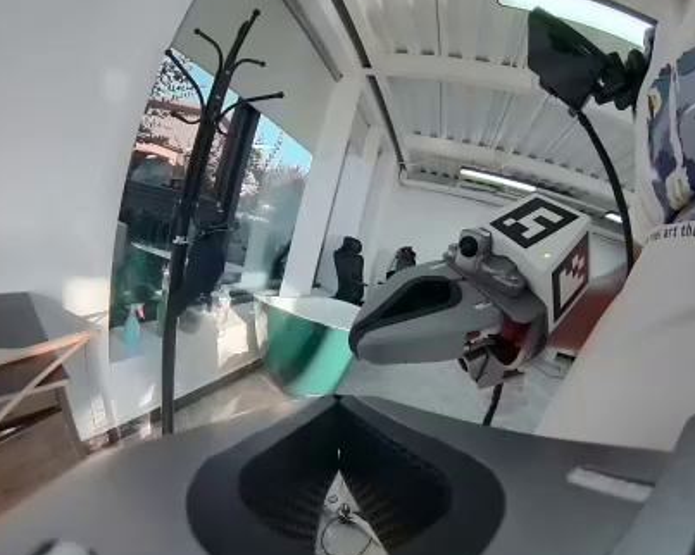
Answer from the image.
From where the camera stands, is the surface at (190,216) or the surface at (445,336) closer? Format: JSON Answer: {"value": "surface at (445,336)"}
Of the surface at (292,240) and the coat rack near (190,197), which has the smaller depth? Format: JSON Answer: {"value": "coat rack near (190,197)"}
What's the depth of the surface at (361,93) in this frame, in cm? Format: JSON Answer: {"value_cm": 225}
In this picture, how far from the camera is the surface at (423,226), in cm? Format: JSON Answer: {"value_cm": 420}
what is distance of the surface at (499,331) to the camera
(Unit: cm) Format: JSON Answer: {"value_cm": 15}
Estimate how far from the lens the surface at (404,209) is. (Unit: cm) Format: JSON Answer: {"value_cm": 423}
